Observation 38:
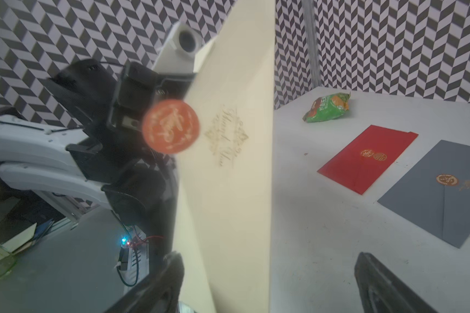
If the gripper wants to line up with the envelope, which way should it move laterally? right
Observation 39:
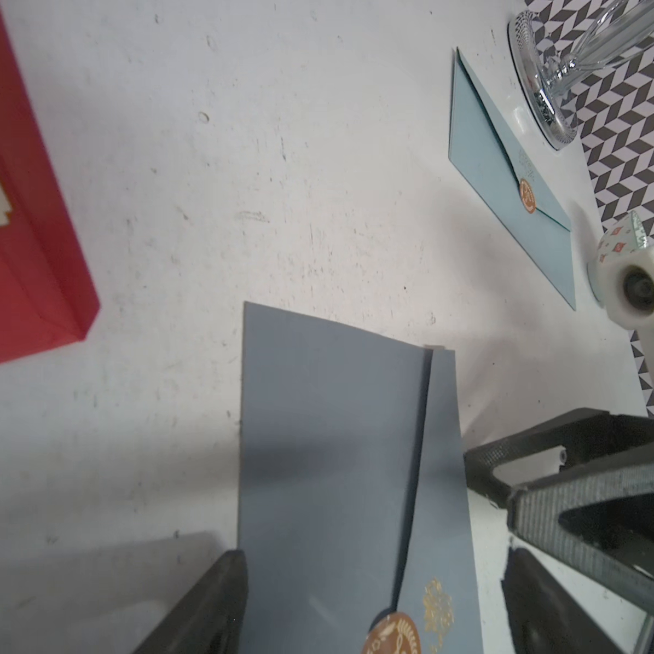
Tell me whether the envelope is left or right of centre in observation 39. right
